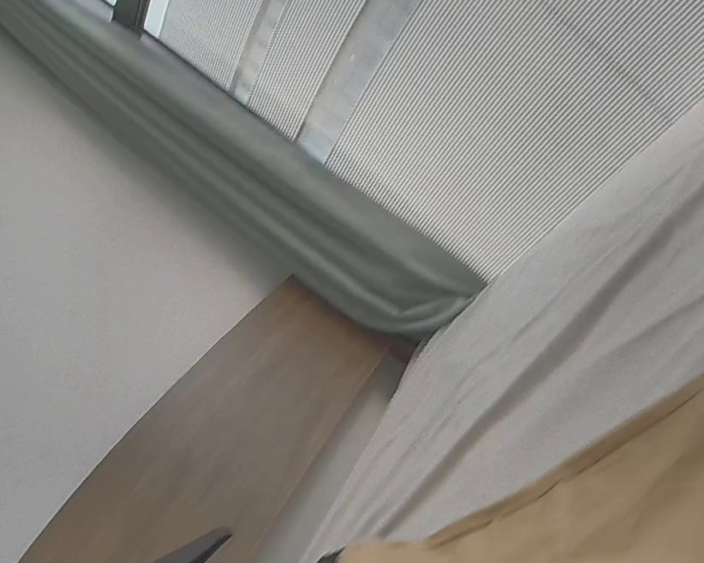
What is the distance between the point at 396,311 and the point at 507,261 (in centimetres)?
36.5

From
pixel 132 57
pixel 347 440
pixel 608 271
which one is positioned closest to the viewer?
pixel 608 271

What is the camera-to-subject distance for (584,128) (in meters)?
0.995

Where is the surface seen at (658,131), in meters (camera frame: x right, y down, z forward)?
(0.711, -0.395, 0.893)

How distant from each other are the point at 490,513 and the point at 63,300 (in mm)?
1217

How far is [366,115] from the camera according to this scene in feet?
4.238

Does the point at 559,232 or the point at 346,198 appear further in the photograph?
the point at 346,198

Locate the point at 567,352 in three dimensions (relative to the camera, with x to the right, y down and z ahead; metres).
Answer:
(0.245, 0.079, 0.463)

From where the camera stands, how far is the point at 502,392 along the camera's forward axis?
54.6 centimetres

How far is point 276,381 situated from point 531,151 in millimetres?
912

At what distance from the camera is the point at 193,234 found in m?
1.457

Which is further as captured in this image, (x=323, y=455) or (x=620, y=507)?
(x=323, y=455)

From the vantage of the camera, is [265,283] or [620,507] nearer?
[620,507]

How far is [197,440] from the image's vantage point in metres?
1.016

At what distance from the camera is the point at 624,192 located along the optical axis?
708mm

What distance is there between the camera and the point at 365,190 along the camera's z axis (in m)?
1.412

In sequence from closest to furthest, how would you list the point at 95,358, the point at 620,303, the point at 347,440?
1. the point at 620,303
2. the point at 95,358
3. the point at 347,440

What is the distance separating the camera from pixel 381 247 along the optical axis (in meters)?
1.280

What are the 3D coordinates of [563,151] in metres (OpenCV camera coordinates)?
(0.525, -0.351, 1.050)

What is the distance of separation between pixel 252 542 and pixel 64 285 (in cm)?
84.4

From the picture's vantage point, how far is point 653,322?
342 millimetres

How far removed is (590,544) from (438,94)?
115.5 cm

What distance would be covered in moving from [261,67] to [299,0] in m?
0.246
